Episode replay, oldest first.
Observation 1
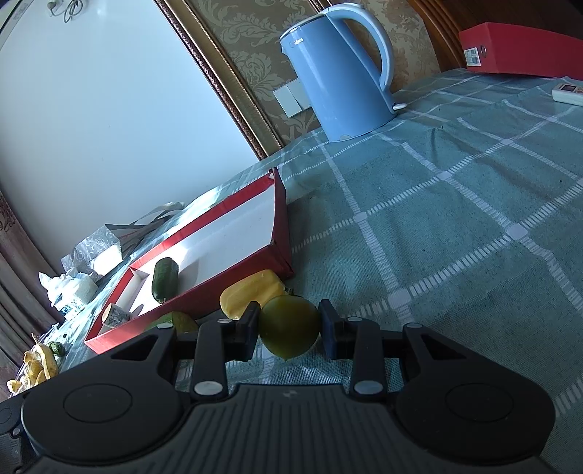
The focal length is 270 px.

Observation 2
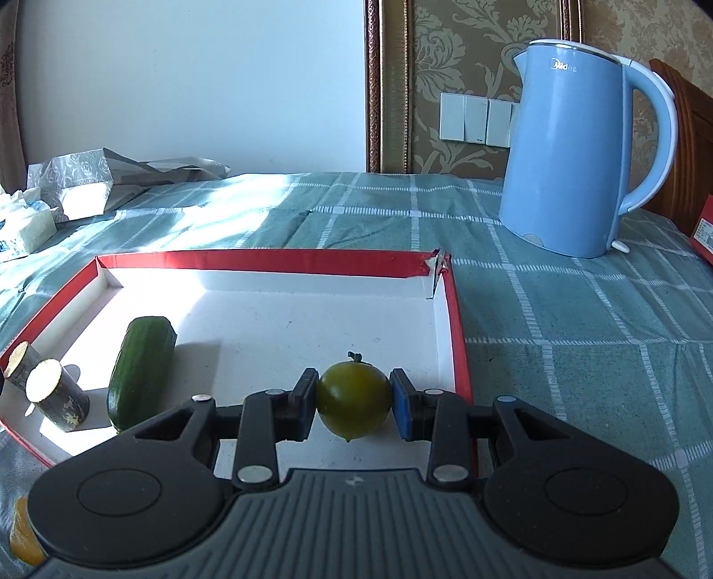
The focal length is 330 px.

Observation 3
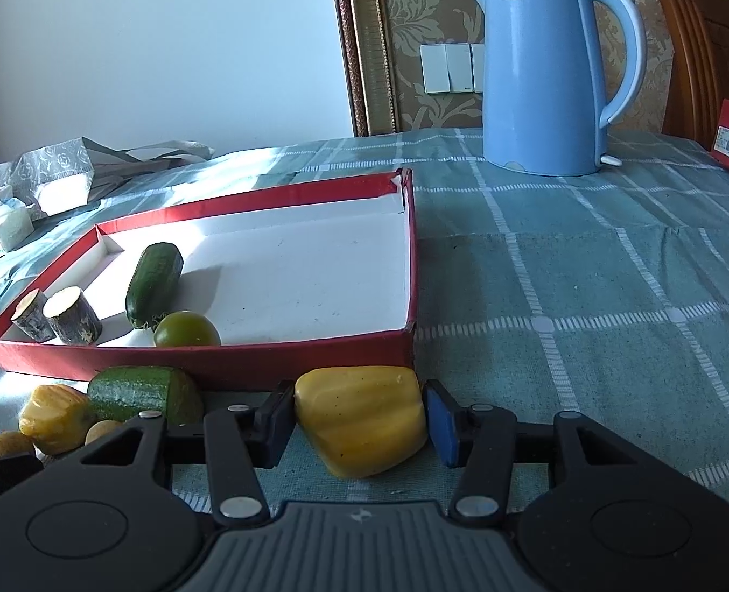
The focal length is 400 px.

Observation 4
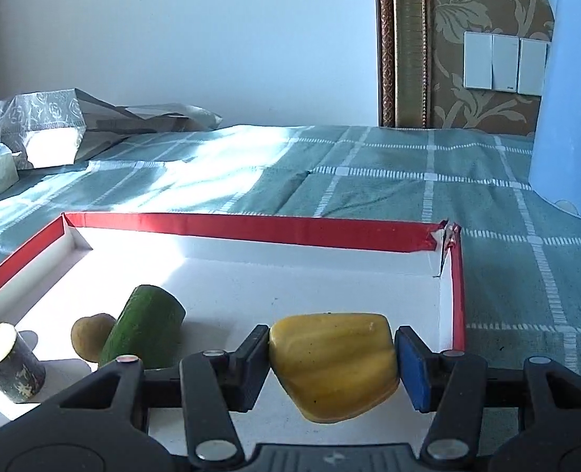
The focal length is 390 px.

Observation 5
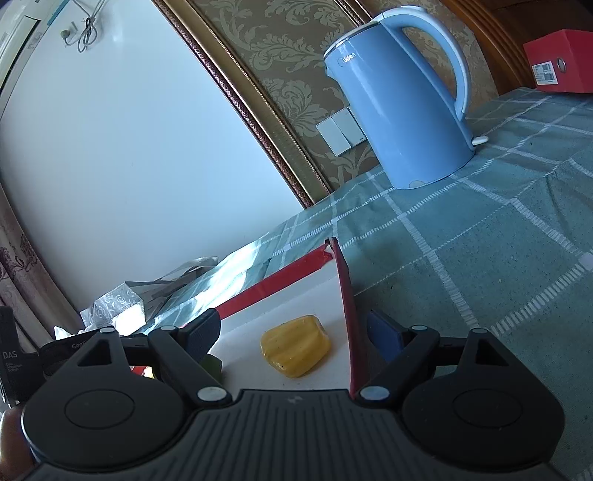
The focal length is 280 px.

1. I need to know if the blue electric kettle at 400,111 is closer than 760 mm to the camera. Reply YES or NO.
YES.
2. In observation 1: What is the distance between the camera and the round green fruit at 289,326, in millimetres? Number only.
119
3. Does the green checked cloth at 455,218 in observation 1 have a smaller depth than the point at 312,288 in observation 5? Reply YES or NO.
YES.
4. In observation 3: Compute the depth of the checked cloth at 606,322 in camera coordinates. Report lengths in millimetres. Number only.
192
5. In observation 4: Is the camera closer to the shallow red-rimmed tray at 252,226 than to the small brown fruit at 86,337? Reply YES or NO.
NO.
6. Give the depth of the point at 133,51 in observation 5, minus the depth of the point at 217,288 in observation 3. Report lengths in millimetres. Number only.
329
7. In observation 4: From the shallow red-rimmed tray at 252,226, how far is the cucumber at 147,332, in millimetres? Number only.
105
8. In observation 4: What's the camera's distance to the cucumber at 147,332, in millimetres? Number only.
182
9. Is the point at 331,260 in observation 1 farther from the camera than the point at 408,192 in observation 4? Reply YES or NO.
NO.
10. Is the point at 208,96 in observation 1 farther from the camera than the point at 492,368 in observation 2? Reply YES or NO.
YES.
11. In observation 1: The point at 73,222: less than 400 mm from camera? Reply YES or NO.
NO.
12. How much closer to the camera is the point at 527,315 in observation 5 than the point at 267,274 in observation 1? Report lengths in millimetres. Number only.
92
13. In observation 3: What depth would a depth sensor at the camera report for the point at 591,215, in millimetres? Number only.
298
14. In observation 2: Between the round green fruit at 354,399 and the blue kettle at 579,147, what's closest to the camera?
round green fruit
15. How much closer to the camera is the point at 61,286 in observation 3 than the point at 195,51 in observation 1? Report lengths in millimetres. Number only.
289
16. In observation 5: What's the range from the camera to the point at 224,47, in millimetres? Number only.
530
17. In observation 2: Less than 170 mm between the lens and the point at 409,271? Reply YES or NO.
NO.
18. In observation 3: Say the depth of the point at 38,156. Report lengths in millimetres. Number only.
501
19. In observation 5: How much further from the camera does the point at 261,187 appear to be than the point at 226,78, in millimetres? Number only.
148
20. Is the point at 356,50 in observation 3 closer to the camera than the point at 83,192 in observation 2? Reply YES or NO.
NO.
